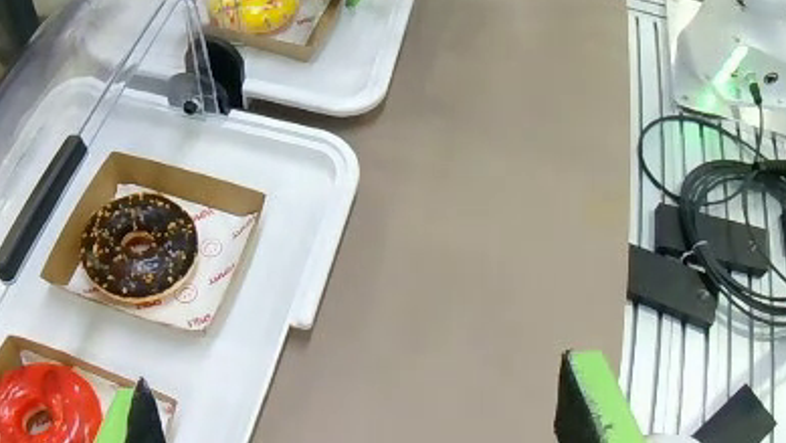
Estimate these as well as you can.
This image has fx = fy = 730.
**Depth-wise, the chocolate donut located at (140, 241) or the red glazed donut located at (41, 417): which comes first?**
red glazed donut

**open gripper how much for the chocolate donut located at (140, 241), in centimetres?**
9.0

